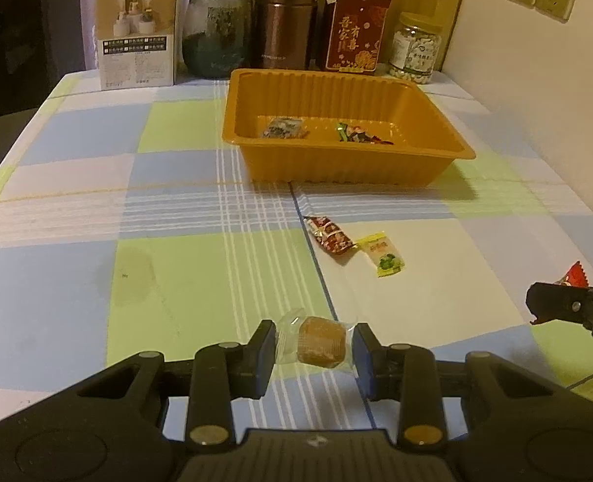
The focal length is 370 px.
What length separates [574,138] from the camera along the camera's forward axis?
459 mm

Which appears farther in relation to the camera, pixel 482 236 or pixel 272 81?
pixel 272 81

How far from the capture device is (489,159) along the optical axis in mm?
492

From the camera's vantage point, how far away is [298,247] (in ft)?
1.079

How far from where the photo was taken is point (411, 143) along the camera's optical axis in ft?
1.564

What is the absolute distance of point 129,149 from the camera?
411mm

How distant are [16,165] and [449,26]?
2.899 ft

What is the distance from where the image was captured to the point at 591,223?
1.351 feet

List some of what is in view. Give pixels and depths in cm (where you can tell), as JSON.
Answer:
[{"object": "red-brown snack", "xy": [330, 236], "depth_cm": 31.6}, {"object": "clear wrapper", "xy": [321, 347]}, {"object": "glass jar", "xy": [216, 32]}, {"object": "yellow-green snack", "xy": [383, 256], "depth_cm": 31.0}, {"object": "white box", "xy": [138, 35], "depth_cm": 47.5}, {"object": "red packet", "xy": [357, 32], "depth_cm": 59.0}]

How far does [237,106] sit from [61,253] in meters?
0.242

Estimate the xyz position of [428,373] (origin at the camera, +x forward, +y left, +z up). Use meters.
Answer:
(0.083, -0.033, -0.033)

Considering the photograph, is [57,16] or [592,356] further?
[57,16]

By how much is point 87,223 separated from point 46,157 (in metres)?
0.163

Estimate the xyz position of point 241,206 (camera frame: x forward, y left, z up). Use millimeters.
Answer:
(361, 55, 34)

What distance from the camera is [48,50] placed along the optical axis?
22.94 inches

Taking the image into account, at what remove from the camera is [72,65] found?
2.335 feet

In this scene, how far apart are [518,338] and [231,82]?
1.419 feet

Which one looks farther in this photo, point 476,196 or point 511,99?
point 511,99
